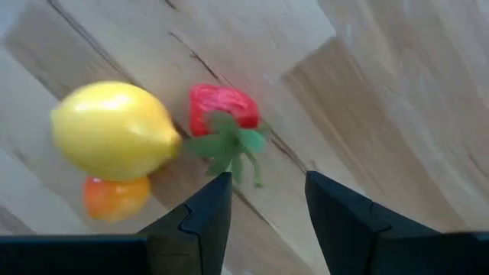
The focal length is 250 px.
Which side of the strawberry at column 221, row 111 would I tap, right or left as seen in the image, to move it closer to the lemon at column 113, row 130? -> right
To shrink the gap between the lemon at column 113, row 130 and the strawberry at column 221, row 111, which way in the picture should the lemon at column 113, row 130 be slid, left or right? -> right
